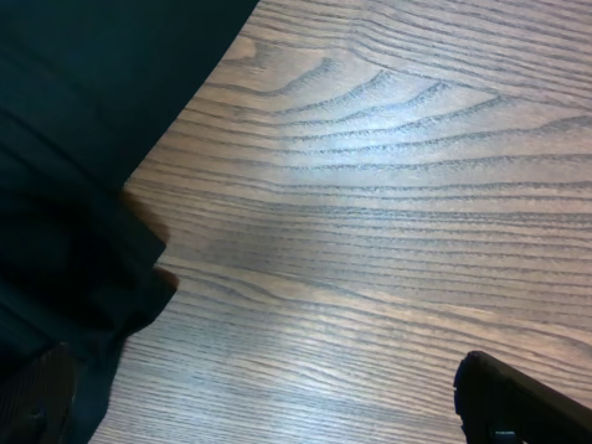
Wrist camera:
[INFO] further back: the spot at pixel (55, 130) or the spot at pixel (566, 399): the spot at pixel (55, 130)
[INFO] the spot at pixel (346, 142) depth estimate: 0.22 metres
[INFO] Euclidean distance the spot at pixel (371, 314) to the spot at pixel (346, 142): 0.10 metres
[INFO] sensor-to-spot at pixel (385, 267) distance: 0.23 metres
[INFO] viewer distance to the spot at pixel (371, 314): 0.24 metres
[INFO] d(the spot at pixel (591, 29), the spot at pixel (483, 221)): 0.11 metres
